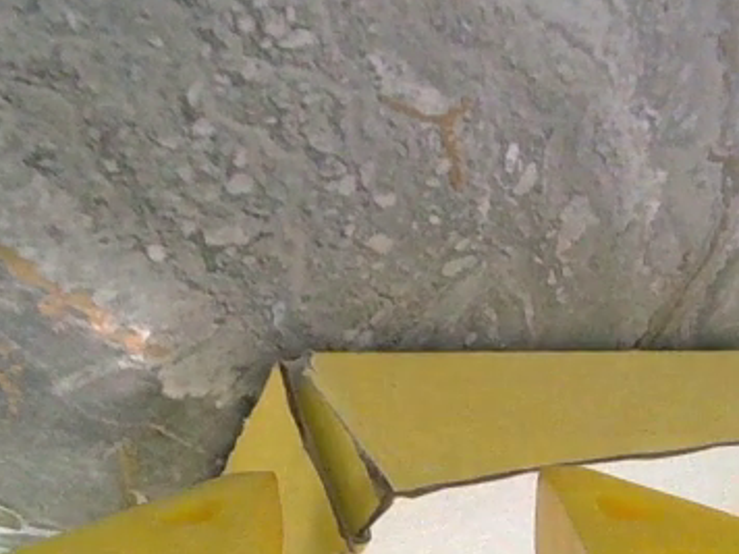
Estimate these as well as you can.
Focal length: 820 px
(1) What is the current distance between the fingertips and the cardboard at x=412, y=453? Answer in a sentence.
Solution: The cardboard at x=412, y=453 sits 0.012 m from the gripper's fingertips.
